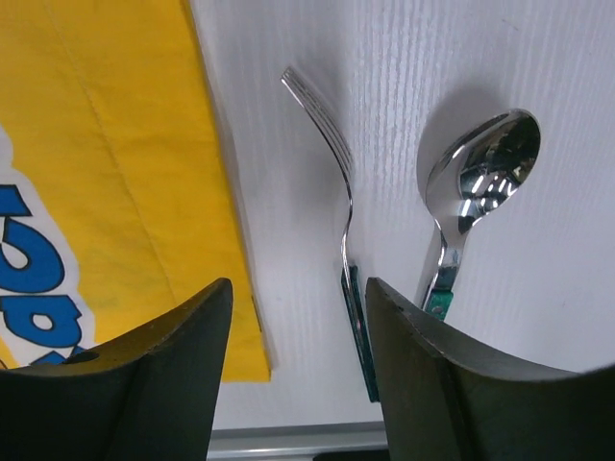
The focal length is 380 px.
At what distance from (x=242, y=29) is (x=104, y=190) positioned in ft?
0.30

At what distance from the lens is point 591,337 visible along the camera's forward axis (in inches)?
9.16

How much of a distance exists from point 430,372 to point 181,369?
5.6 cm

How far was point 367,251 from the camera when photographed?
19.2 cm

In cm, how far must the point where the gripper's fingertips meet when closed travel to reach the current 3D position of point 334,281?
5.7

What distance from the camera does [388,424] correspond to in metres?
0.11

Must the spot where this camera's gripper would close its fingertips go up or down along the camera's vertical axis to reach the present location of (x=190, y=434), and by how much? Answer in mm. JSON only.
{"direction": "down", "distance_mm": 31}

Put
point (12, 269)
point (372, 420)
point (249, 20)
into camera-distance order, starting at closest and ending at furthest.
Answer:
point (249, 20) → point (12, 269) → point (372, 420)

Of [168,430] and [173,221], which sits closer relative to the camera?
[168,430]

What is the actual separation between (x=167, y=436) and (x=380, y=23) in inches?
5.67

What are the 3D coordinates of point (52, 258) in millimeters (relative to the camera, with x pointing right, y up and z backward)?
(-129, -13, -188)

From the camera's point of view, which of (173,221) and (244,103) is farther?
(173,221)

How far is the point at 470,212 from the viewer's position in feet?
0.54

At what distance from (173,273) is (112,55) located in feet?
0.34

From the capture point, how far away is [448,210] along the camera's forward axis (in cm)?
16.7

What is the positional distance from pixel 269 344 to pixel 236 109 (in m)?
0.14

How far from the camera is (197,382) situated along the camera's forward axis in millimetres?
101

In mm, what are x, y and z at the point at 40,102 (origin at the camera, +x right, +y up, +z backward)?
(-105, 52, -147)

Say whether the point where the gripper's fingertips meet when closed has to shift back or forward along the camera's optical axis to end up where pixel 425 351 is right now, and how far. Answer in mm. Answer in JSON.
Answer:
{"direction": "back", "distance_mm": 68}

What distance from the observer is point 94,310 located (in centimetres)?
20.8

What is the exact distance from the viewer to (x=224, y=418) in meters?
0.27

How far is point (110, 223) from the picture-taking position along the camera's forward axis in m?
0.18

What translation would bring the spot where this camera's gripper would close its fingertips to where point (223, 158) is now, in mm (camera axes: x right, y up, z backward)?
(-33, 53, -14)

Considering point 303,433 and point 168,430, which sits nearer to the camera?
point 168,430

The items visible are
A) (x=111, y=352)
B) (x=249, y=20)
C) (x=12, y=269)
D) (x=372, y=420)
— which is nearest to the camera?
(x=111, y=352)

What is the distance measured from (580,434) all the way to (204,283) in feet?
0.59

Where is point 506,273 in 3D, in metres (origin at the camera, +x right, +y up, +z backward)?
(0.108, -0.021, -0.202)
